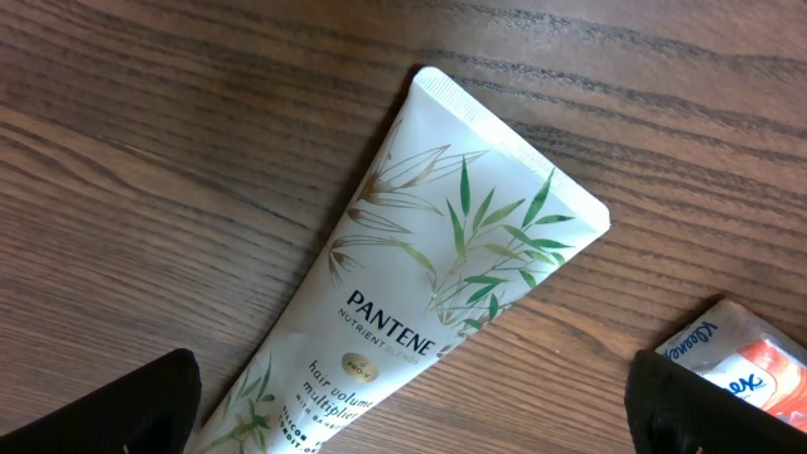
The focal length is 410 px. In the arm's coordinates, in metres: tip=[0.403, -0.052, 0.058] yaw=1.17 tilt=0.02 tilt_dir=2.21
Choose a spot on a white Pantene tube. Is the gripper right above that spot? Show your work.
White Pantene tube: pixel (469, 218)
Spot straight below the gripper: (401, 294)
Error right in the image: about 0.021 m
Error up in the image: about 0.021 m
Image right, in the arm's axes = (cos(yaw), sin(yaw)) = (cos(1.17), sin(1.17)) = (0.390, 0.921)
Image up, in the arm's axes = (-sin(yaw), cos(yaw)) = (-0.921, 0.390)
Move = error right * image right + error up * image up = 0.021 * (0.390, 0.921) + 0.021 * (-0.921, 0.390) = (-0.011, 0.028) m
Goal = tip + move = (0.403, -0.052) + (-0.011, 0.028) = (0.392, -0.024) m
Length of the move = sqrt((-0.011)^2 + 0.028^2) = 0.030 m
Lined up (within 0.02 m)? 0.030 >= 0.02, so no
